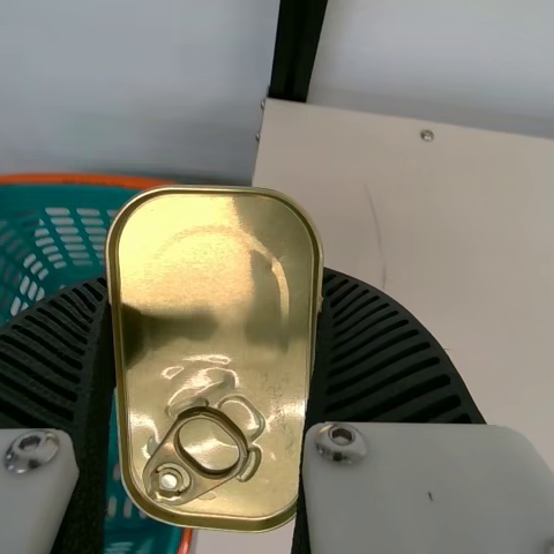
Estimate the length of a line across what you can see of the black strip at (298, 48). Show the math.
Real span ≈ 3.8 cm
Edge pixels: (275, 45), (315, 51)
Span in pixels = √((315 − 275)² + (51 − 45)²) = 40 px
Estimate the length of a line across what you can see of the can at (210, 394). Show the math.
Real span ≈ 9.3 cm
Edge pixels: (208, 528), (215, 187)
Span in pixels = √((215 − 208)² + (528 − 187)²) = 341 px
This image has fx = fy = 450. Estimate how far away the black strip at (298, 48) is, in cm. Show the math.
Distance = focal length × real span / span in pixels = 450 × 3.8 / 40 = 42.8 cm
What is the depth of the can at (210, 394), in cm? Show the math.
Distance = focal length × real span / span in pixels = 450 × 9.3 / 341 = 12.3 cm
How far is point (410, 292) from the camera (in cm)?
39.4
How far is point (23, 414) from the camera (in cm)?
8.1
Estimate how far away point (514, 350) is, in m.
0.377
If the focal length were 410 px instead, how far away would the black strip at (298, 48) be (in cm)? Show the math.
Distance = focal length × real span / span in pixels = 410 × 3.8 / 40 = 39.0 cm
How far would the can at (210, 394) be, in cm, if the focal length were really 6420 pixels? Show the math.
Distance = focal length × real span / span in pixels = 6420 × 9.3 / 341 = 175.1 cm
